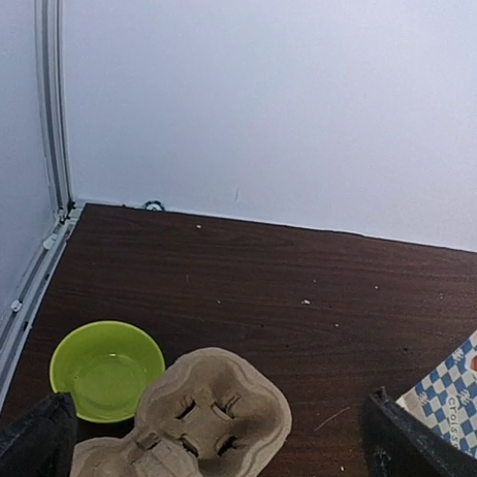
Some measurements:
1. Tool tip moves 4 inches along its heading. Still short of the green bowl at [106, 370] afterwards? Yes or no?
yes
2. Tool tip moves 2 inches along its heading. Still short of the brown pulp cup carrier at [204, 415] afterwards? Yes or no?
yes
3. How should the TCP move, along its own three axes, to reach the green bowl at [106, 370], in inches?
left: 4.7 / down: 7.3 / forward: 7.4
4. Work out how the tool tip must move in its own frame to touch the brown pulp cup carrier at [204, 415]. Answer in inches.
left: 0.4 / down: 6.4 / forward: 4.7
